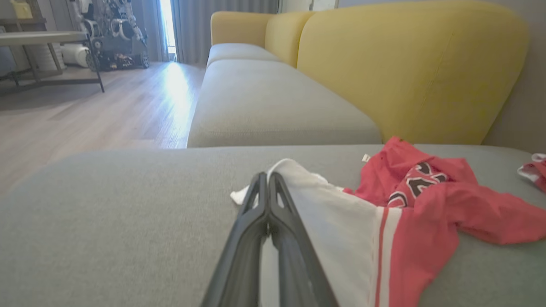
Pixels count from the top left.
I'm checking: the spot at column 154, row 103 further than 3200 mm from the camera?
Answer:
No.
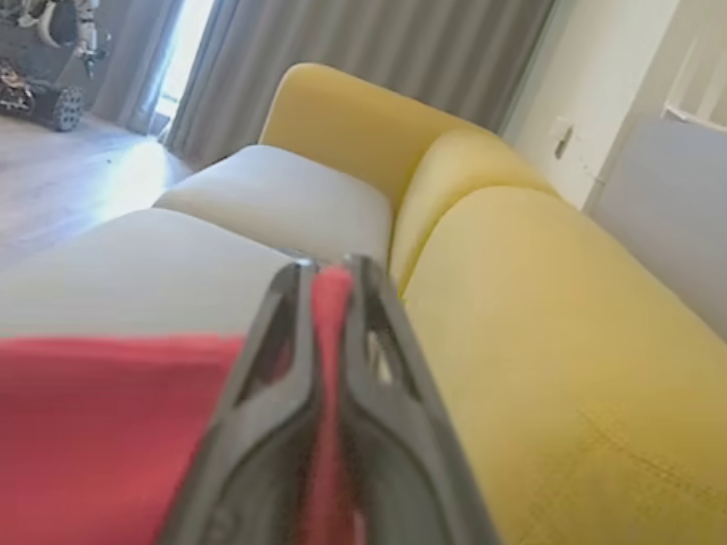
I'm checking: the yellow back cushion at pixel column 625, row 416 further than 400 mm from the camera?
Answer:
Yes.
